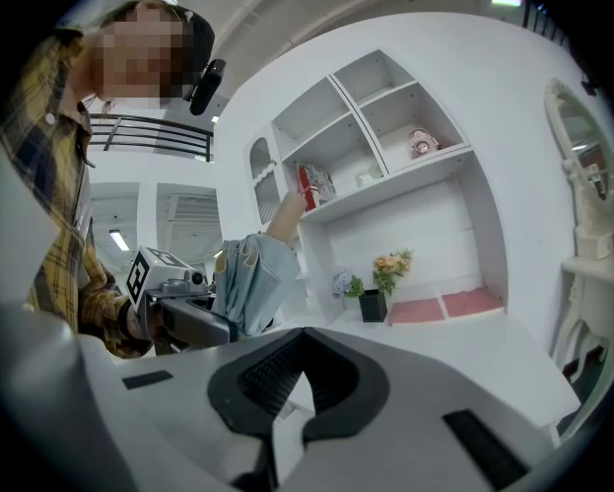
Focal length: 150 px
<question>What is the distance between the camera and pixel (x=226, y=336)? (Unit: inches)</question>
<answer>4.2</answer>
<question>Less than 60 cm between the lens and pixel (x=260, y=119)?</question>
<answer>No.</answer>
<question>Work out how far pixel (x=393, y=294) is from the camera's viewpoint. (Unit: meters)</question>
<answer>0.629</answer>
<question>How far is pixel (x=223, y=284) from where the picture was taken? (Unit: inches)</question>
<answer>4.7</answer>
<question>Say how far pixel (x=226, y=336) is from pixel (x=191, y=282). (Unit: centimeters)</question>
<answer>11.3</answer>
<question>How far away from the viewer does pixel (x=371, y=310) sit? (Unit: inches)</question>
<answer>21.1</answer>
